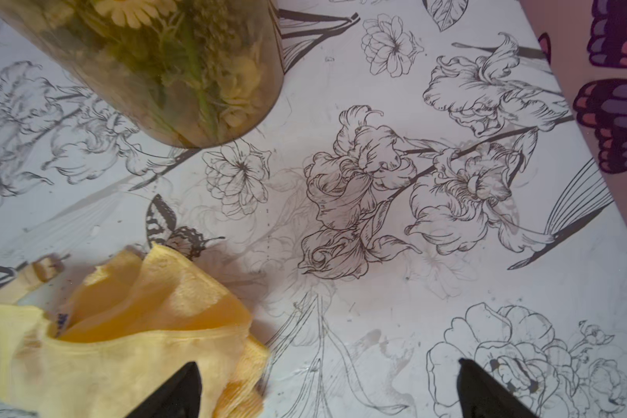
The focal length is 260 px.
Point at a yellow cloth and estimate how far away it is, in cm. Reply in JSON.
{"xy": [154, 317], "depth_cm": 16.5}
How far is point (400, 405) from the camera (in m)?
0.179
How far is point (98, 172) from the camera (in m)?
0.211
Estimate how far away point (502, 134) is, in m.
0.226
